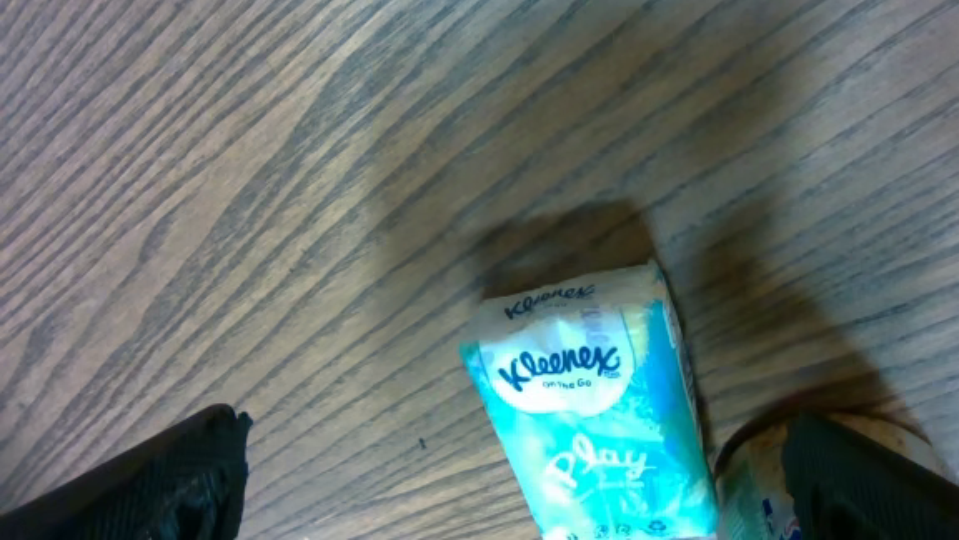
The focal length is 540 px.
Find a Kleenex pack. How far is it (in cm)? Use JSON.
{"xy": [575, 350], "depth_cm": 12.8}
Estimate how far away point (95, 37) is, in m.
0.15
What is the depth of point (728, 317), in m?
0.15
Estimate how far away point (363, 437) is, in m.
0.19
